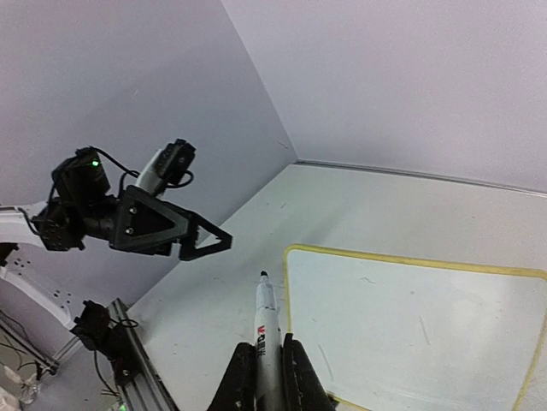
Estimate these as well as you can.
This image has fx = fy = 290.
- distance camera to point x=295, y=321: 14.0 inches
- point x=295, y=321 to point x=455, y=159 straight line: 20.7 inches
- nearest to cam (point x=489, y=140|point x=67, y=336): point x=489, y=140
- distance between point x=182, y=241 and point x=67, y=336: 25.0 inches
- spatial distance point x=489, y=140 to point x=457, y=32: 9.1 inches
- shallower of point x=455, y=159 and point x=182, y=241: point x=182, y=241
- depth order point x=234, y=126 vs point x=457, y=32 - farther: point x=234, y=126
